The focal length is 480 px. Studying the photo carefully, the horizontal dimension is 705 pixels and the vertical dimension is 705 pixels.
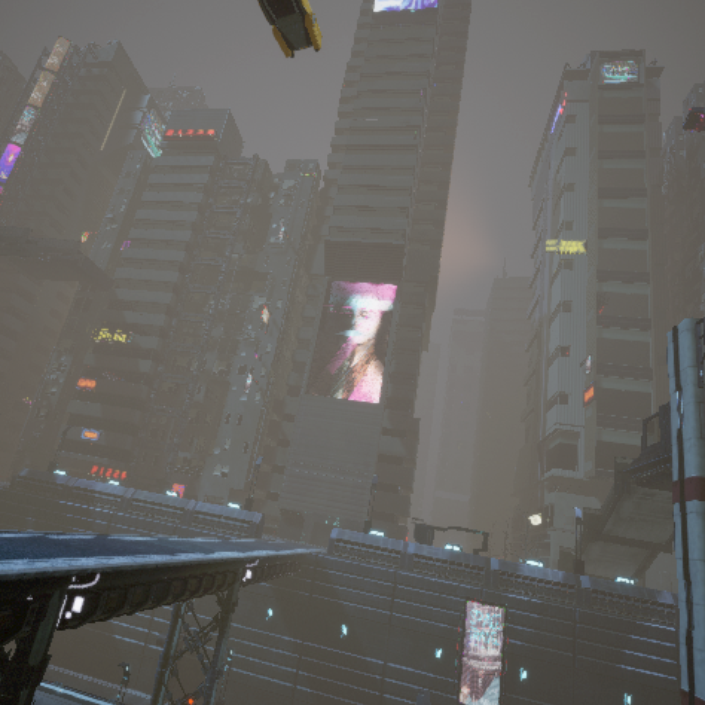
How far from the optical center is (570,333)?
60.3 meters

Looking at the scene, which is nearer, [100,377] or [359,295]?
[100,377]

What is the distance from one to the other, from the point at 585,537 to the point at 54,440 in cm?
5753

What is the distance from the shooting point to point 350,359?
7376 centimetres

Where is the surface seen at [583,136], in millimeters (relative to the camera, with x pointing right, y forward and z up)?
(32082, 70970, 30164)

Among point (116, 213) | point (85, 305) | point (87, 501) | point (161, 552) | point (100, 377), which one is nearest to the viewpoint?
point (161, 552)

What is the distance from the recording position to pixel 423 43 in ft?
216

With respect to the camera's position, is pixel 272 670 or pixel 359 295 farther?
pixel 359 295

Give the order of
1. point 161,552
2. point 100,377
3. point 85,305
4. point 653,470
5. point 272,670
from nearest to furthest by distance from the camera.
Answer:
1. point 161,552
2. point 653,470
3. point 272,670
4. point 100,377
5. point 85,305

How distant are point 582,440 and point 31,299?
249 feet

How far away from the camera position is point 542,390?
215 ft

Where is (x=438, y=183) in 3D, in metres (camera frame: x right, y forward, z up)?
(10.98, 64.91, 22.10)

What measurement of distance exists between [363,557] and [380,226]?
36.0 metres

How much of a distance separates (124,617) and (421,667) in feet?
75.0

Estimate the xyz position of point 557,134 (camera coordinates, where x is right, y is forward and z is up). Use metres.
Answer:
(31.25, 77.97, 33.51)

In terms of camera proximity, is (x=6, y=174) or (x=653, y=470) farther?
(x=6, y=174)

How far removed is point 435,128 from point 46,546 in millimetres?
69392

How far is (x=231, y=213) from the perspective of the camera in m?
63.0

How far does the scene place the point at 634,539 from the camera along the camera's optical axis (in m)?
36.8

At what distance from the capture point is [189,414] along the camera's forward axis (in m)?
56.3

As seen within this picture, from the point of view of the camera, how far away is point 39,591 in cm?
982

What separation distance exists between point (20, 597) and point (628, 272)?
65057mm

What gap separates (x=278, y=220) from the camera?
6344 cm
